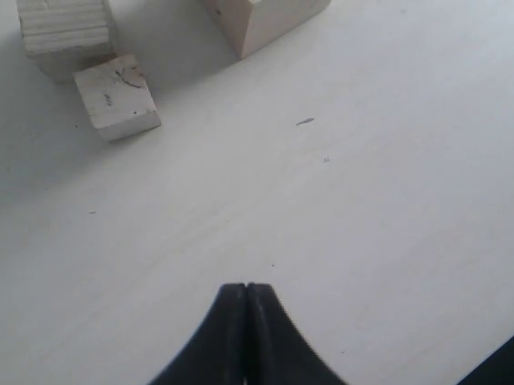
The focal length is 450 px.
Check this for me: is the small cube located at (113, 88) wider than 50 mm? (Y/N)
N
left or right: which way should the small cube located at (113, 88) move to be centred horizontally in the shot?
right
Camera directions only: what left/right, up/down and forward/back move takes the small cube located at (113, 88) to the large pale wood cube located at (68, 34)?
left 23 mm, up 30 mm and back 10 mm
